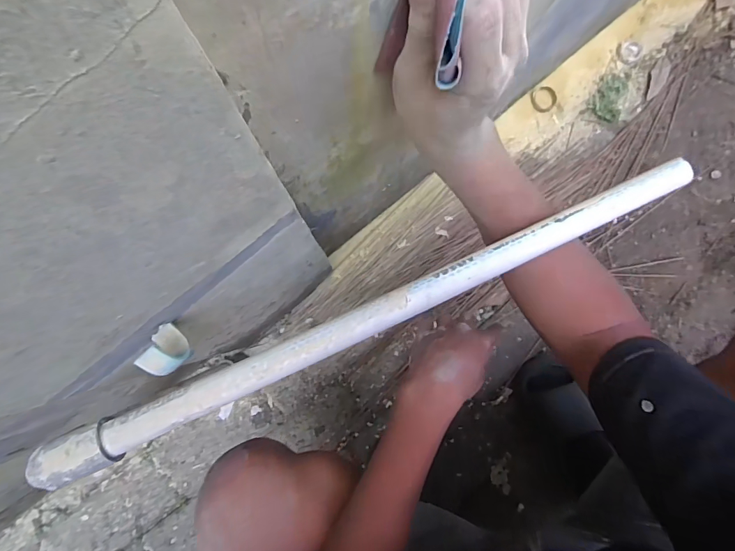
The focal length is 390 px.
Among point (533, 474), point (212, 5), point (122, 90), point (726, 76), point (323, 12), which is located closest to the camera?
point (122, 90)

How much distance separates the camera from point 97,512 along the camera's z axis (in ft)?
2.088

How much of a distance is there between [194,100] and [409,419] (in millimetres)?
303

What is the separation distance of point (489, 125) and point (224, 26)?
208 mm

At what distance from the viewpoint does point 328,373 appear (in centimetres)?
69.8

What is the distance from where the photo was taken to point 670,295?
2.408 ft

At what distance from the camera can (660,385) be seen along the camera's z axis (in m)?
0.268

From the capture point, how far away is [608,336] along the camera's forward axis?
313mm

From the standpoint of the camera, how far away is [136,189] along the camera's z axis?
13.9 centimetres

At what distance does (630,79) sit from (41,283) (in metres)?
0.959

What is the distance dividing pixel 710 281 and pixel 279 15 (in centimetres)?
90.4

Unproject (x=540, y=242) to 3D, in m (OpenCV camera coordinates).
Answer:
(0.121, -0.024, 0.273)

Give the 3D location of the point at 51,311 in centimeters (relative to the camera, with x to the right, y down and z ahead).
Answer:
(-13.3, 1.5, 17.1)

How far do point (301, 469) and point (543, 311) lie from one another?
0.274 meters

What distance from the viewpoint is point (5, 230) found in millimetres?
115

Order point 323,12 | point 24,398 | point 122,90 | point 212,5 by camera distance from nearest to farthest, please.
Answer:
1. point 122,90
2. point 212,5
3. point 323,12
4. point 24,398

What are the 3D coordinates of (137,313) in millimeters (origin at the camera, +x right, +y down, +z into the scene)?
(-132, 21, 230)

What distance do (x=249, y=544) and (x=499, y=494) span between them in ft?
1.618

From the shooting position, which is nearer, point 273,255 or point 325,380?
point 273,255

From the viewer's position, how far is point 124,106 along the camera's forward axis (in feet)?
0.352

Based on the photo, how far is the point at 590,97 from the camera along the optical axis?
0.743m

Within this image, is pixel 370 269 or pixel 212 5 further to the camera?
pixel 370 269

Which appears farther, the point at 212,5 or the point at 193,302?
the point at 193,302
